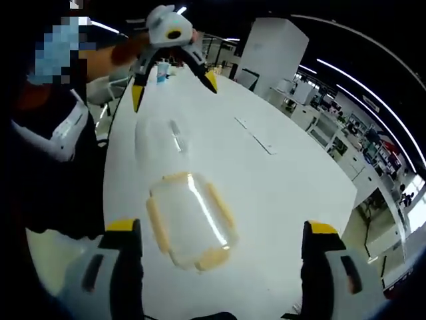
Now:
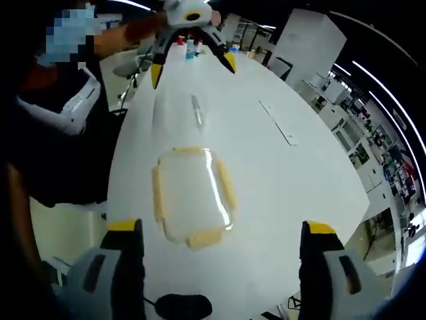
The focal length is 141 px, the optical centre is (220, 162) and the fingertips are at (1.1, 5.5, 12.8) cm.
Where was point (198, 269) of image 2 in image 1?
[213, 288]
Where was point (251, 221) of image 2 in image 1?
[251, 234]
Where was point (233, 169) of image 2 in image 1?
[224, 189]
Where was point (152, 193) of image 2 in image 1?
[151, 224]
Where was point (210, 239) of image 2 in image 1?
[217, 259]
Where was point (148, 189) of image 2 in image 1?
[146, 220]
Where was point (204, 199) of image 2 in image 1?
[202, 222]
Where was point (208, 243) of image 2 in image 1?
[216, 262]
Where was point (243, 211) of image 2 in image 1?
[242, 227]
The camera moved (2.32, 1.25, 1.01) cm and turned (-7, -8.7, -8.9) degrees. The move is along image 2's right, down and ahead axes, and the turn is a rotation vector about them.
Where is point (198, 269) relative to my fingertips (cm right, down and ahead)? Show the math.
Same point in image 1: (213, 288)
Lens distortion: too large to triangulate
Depth by eye ≈ 20.1 cm
Right of the camera ≈ -4.0 cm
Down from the camera ≈ 19.6 cm
Offset = (right, down, depth) - fingertips = (-4.0, 19.6, 20.1) - (1.1, 5.5, 12.8) = (-5.1, 14.1, 7.3) cm
If I closed now, would that point be between the fingertips? no
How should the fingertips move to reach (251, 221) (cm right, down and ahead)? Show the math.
Same point in image 1: (251, 234)
Lens distortion: too large to triangulate
Depth by eye ≈ 28.3 cm
Right of the camera ≈ 6.7 cm
Down from the camera ≈ 12.8 cm
Offset = (right, down, depth) - fingertips = (6.7, 12.8, 28.3) - (1.1, 5.5, 12.8) = (5.6, 7.3, 15.5) cm
If I closed now, would that point be between the fingertips? no
